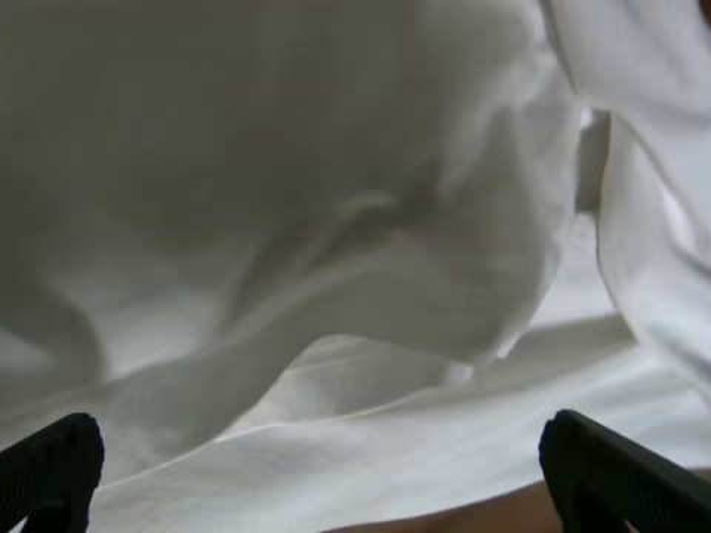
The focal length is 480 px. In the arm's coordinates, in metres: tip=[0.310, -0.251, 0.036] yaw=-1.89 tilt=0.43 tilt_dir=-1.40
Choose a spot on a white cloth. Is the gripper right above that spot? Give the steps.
White cloth: at (187, 193)
Where the gripper would land: (264, 356)
Offset right in the image ≈ -0.018 m
Offset up in the image ≈ 0.045 m
Image right, in the arm's axes = (cos(yaw), sin(yaw)) = (cos(-1.89), sin(-1.89)) = (-0.314, -0.949)
Image up, in the arm's axes = (-sin(yaw), cos(yaw)) = (0.949, -0.314)
Move = offset right × image right + offset up × image up = -0.018 × (-0.314, -0.949) + 0.045 × (0.949, -0.314) = (0.048, 0.003) m
Goal = tip + move = (0.310, -0.251) + (0.048, 0.003) = (0.358, -0.248) m
Length of the move = √(0.048² + 0.003²) = 0.048 m
Lined up (within 0.02 m)? 0.048 ≥ 0.02, so no
